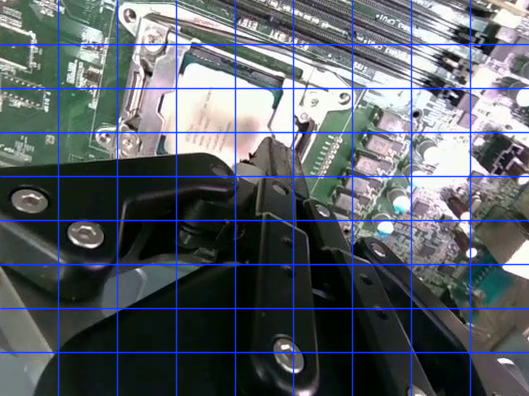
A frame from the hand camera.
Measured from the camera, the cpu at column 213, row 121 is 7 inches away.
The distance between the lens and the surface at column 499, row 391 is 3 inches.
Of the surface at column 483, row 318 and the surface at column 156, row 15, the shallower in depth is the surface at column 156, row 15.
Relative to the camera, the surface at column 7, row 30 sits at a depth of 6 inches.
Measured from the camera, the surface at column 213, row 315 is 3 inches away.
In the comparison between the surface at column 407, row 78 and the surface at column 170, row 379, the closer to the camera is the surface at column 170, row 379.
